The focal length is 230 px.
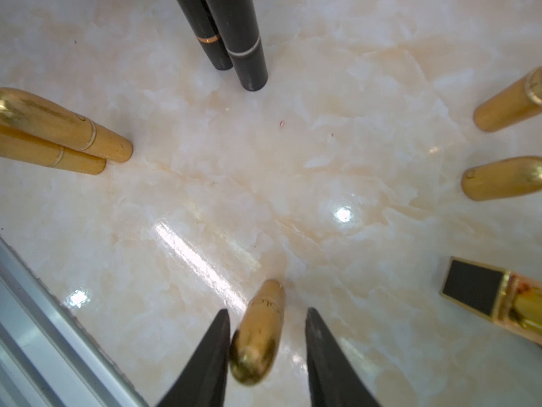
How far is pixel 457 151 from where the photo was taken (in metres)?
0.141

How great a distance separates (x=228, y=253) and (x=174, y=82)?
0.124m

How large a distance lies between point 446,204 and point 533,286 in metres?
0.052

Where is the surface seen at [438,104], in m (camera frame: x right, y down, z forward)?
(0.106, -0.058, 0.144)

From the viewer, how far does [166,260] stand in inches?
6.21

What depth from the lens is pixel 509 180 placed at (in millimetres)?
112

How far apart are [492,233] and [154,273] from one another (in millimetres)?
213

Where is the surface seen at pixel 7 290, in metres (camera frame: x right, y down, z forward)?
(-0.200, 0.061, 0.171)

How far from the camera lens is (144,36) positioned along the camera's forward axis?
0.171 m

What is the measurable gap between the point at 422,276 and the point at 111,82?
253 millimetres

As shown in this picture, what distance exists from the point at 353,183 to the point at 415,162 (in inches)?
1.56

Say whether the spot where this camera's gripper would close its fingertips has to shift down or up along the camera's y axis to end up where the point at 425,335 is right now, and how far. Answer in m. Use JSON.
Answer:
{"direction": "down", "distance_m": 0.024}

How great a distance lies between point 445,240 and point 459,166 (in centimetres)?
4.3

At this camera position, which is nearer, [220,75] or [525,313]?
[525,313]

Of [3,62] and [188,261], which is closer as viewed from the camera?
[188,261]

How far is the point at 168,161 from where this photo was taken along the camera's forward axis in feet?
0.531

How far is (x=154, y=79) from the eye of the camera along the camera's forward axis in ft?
0.550

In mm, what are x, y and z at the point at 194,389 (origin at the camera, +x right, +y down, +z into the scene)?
(-20, 46, 61)

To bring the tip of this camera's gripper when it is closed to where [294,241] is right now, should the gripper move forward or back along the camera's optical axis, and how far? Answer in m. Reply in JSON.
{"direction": "forward", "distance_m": 0.051}

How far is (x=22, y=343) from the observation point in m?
0.167

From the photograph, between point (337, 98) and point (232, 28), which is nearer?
point (232, 28)

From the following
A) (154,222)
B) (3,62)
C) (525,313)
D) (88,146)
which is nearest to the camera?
(525,313)

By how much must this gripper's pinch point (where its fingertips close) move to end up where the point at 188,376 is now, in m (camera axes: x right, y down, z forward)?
(-0.022, -0.002, -0.032)

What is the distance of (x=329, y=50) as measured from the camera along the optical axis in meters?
0.153

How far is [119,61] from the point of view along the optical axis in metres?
0.172

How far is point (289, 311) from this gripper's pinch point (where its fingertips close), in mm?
52

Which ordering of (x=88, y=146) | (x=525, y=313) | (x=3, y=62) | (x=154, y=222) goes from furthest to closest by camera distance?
(x=3, y=62) > (x=154, y=222) > (x=88, y=146) > (x=525, y=313)
